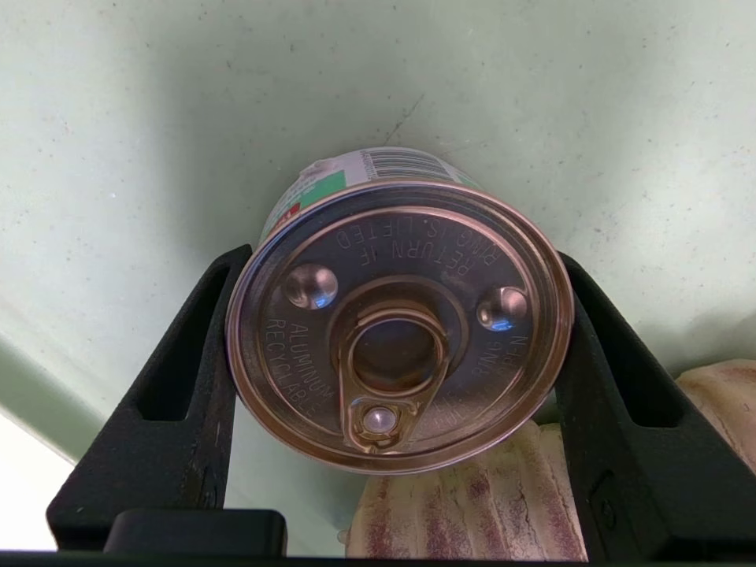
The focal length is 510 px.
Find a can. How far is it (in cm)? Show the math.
Position in the image: (400, 309)
Opposite edges: (256, 248), (547, 394)
Apparent size = sqrt((547 - 256)**2 + (394 - 248)**2) = 326 px
Physical size ~ 6.5 cm
Depth = focal length * physical size / apparent size = 510 * 6.5 / 326 = 10.2 cm
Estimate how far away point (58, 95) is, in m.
0.11
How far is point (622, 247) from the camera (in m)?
0.13
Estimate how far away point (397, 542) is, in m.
0.14
